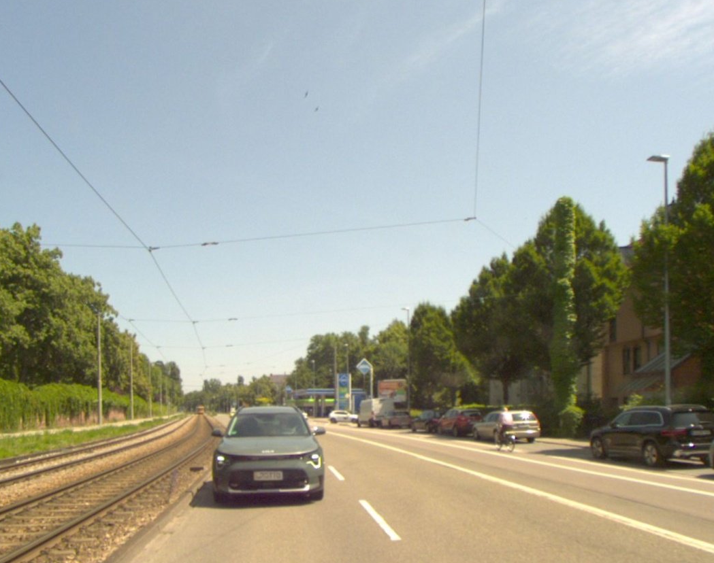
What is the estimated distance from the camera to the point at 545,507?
31.3ft

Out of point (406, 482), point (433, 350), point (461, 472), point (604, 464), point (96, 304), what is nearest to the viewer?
point (406, 482)

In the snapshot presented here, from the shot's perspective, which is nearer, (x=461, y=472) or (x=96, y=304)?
(x=461, y=472)

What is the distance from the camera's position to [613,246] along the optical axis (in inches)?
1316

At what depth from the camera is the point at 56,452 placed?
20.8m

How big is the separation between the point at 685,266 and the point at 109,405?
174 feet

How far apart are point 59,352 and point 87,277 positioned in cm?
2267

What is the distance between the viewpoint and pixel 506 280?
3453 cm

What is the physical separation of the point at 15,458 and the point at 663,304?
72.0ft

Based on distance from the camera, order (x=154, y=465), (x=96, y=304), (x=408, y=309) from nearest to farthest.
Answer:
(x=154, y=465)
(x=408, y=309)
(x=96, y=304)

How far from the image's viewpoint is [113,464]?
17731mm

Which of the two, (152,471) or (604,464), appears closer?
(152,471)

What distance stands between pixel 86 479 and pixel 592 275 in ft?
85.1

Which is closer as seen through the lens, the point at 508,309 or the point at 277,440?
the point at 277,440

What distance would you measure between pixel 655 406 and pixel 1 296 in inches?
1469

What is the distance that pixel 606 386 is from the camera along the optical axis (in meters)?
37.9

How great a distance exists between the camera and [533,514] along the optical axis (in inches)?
351

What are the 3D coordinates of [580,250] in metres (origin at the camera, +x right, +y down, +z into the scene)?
(10.92, -1.20, 33.36)

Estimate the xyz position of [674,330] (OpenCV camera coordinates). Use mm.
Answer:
(11119, 1970, 23470)

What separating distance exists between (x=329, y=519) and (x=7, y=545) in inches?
174

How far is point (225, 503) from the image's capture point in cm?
924

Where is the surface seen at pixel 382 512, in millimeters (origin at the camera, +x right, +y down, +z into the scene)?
(375, 3587, 9246)

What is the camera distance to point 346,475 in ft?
46.4
